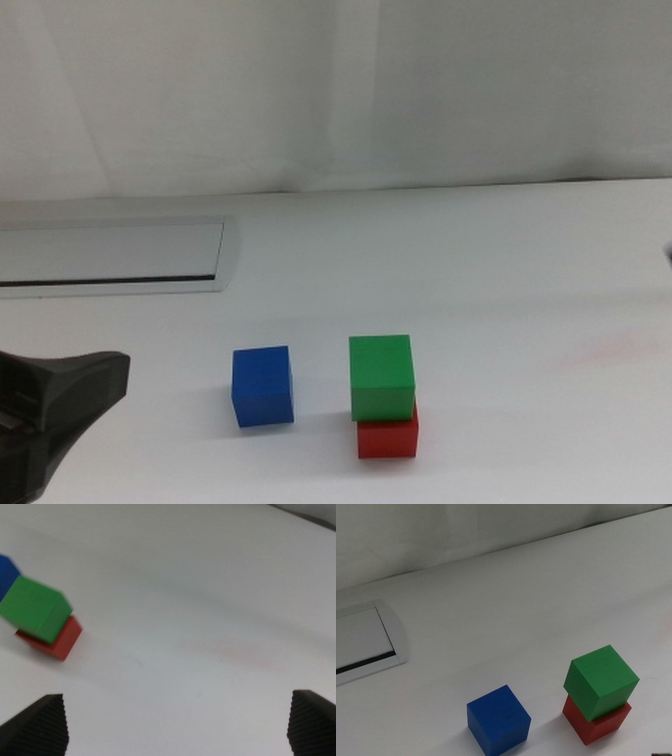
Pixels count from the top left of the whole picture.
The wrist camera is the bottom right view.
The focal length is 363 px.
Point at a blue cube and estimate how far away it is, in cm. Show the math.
Pixel: (498, 721)
Edge pixels: (484, 695), (513, 747)
Size in pixels = sqrt((513 - 484)**2 + (747 - 695)**2) = 60 px
Actual size ~ 6.5 cm
Depth = focal length * actual size / size in pixels = 363 * 6.5 / 60 = 39.3 cm
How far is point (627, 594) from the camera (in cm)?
54.1
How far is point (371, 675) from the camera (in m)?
0.444
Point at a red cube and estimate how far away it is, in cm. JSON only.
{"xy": [596, 721], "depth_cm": 36.5}
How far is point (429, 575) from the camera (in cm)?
54.4
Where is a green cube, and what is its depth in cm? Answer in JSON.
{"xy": [601, 681], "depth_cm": 33.3}
